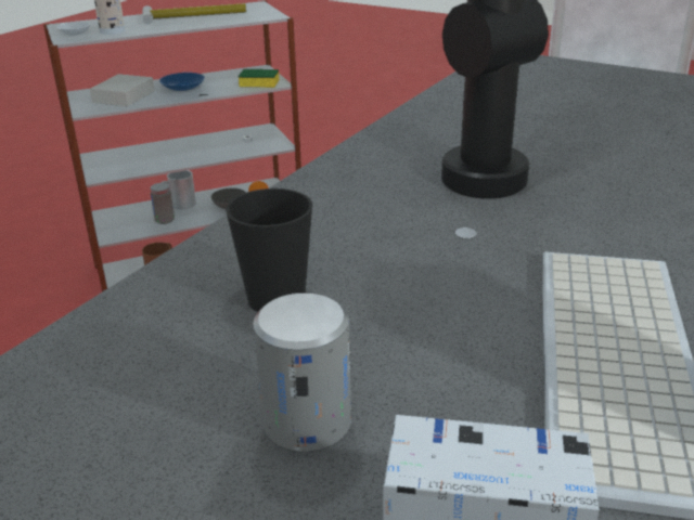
Could you tell me how far apart the cup at x=271, y=246 and the can at x=304, y=371 really are?
(A) 20 centimeters
(B) 41 centimeters
(A) 20 centimeters
Can you measure the keyboard at x=621, y=378 to pixel x=589, y=499?
(A) 22 centimeters
(B) 13 centimeters
(A) 22 centimeters
dist the box at x=487, y=472 to pixel x=605, y=17?
(A) 219 centimeters
(B) 905 centimeters
(C) 1838 centimeters
(D) 445 centimeters
(A) 219 centimeters
From the camera's point of view, how much farther is the keyboard at x=621, y=378 than the can at x=304, y=371?
(A) 5 centimeters
(B) 10 centimeters
(C) 19 centimeters
(B) 10 centimeters
